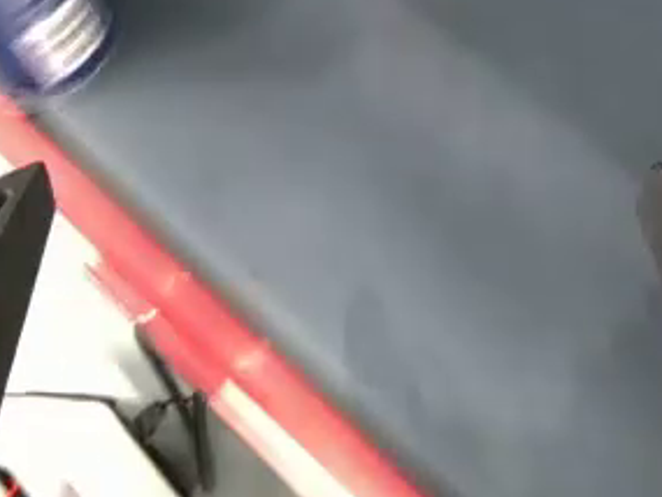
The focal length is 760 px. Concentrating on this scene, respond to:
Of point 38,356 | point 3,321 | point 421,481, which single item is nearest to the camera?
point 3,321

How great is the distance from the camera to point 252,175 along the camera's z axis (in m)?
0.290

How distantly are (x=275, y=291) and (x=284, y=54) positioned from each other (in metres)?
0.100

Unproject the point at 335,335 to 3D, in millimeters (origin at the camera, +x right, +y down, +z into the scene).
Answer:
(1, 31, 270)

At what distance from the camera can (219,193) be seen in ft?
0.942

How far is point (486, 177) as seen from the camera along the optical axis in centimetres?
29.1

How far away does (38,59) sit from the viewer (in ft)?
0.911

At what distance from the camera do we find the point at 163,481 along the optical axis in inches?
38.66

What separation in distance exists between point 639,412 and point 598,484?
2.9 cm

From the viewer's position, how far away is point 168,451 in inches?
40.76

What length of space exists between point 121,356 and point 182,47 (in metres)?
0.926

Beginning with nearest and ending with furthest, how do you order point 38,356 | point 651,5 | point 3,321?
point 3,321 → point 651,5 → point 38,356

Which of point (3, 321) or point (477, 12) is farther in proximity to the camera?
point (477, 12)

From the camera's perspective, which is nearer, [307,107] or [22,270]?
[22,270]

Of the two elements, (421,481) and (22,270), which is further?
(421,481)

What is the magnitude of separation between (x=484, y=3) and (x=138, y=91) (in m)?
0.147

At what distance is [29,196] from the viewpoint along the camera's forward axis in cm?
11.5

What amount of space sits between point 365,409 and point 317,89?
4.96 inches

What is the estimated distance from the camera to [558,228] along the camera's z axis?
0.286 m

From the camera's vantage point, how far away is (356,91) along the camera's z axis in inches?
11.90

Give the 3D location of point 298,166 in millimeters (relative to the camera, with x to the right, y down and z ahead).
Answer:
(-13, -31, 291)

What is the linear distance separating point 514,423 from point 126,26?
217 millimetres

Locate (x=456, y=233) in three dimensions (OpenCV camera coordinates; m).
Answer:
(0.046, -0.005, 0.284)
